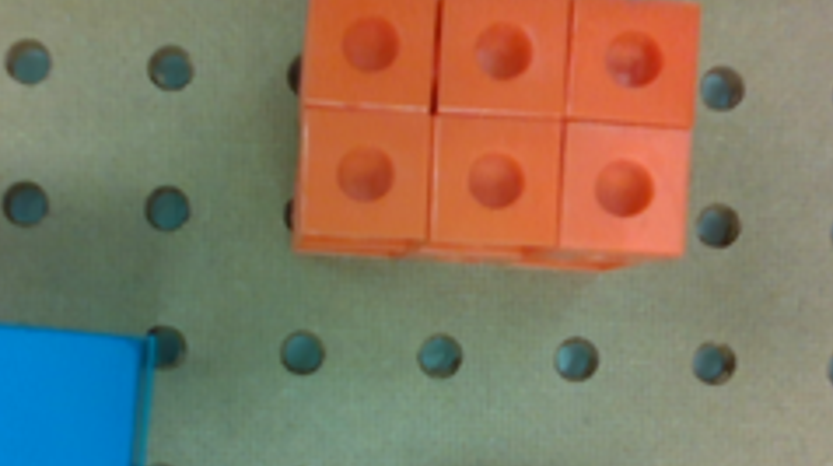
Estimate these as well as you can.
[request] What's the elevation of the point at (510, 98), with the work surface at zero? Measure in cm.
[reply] ~3.8cm
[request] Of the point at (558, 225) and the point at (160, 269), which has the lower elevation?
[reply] the point at (160, 269)
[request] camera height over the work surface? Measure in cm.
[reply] ~19.1cm
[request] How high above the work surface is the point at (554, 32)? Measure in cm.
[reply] ~3.8cm
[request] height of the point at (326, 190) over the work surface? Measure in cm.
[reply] ~3.8cm
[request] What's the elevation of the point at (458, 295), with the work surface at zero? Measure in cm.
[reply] ~0.0cm
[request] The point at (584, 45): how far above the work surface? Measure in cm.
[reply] ~3.8cm
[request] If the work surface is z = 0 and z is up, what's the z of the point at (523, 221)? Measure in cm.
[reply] ~3.8cm
